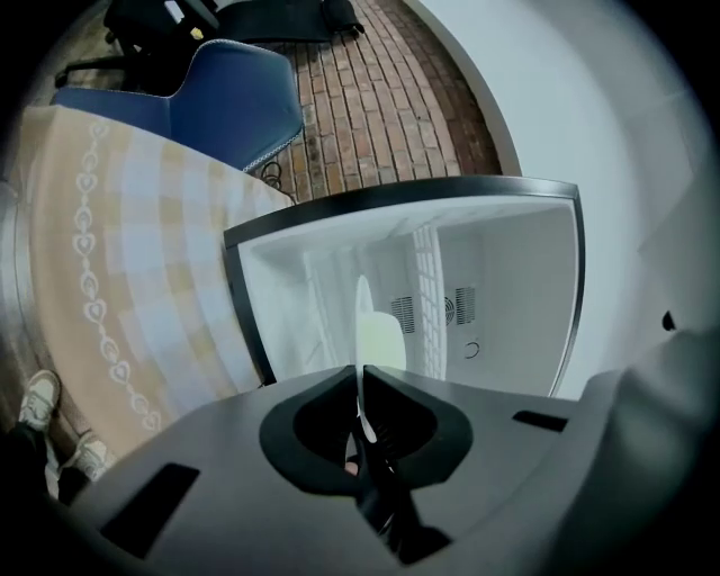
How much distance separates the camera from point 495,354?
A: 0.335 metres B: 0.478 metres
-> A
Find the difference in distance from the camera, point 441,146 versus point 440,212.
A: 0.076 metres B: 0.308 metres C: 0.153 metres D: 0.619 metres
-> B
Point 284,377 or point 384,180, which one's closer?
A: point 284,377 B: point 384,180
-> A
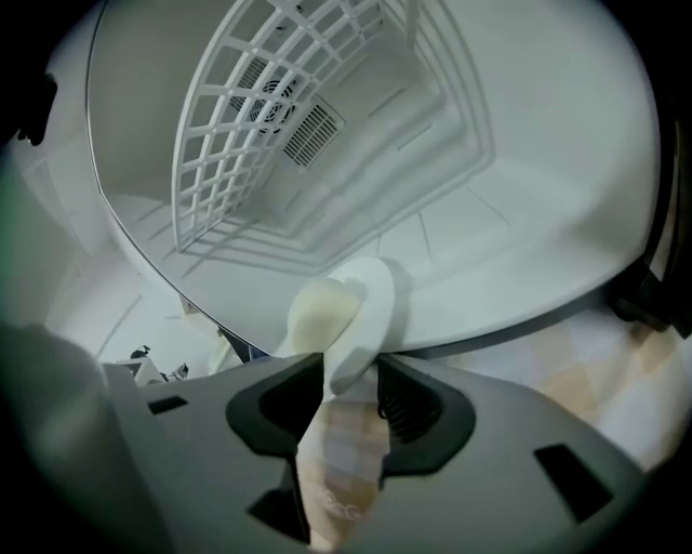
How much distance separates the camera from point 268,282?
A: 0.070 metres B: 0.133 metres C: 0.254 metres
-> C
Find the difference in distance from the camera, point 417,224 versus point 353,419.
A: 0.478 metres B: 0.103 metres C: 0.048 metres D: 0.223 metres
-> C
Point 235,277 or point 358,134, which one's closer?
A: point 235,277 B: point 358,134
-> B
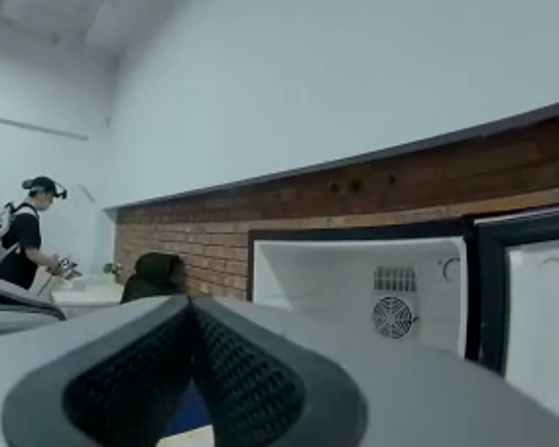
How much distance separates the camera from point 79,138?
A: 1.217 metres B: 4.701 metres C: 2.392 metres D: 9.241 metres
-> C
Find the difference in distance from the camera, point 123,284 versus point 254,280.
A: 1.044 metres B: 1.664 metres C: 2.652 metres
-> B
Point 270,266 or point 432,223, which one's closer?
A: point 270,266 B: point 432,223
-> B
